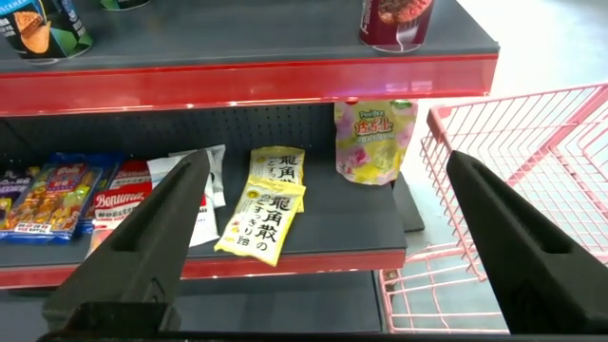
**Question:** Would it be wrong to deny that the yellow pack is to the right of the yellow packet at (258, 224), from the camera's perspective?
**Answer:** Yes.

**Question:** Which of the two gets the smaller horizontal pixel coordinate, the yellow packet at (258, 224) or the yellow pack?
**Answer:** The yellow packet.

**Question:** If the photo is revealed on screen with a downward wipe, which of the yellow pack or the yellow packet at (258, 224) shows up first?
**Answer:** The yellow pack.

